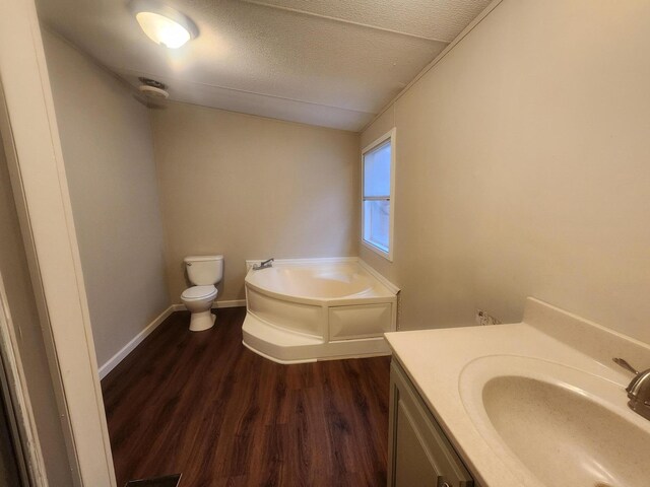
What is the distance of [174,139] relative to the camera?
288 cm

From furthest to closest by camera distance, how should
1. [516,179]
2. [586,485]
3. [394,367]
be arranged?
[516,179] → [394,367] → [586,485]

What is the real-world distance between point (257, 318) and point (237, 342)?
0.28 m

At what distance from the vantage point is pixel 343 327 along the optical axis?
84.8 inches

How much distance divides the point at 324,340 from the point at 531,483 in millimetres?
1794

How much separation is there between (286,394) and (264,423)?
26 centimetres

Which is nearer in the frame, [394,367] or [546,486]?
[546,486]

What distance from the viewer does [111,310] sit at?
6.71ft

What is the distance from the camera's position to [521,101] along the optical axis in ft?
3.38

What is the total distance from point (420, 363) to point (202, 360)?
6.64ft

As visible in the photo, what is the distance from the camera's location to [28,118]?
1.79 ft

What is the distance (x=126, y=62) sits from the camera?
2047mm

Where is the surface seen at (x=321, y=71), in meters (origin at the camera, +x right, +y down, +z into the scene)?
(-0.03, -1.22, 1.80)

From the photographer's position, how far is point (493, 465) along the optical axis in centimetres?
48

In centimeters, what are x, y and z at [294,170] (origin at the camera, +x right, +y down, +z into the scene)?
(-39, -90, 316)

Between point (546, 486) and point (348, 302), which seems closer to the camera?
point (546, 486)

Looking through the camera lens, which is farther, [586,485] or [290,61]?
[290,61]

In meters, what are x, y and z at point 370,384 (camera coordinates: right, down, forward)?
(0.33, 1.03, 1.86)

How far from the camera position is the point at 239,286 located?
3.28m

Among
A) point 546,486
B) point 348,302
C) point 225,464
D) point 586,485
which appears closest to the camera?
point 546,486

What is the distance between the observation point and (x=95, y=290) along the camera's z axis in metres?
1.89

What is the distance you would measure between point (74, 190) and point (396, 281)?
2483mm

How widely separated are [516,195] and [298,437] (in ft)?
5.43
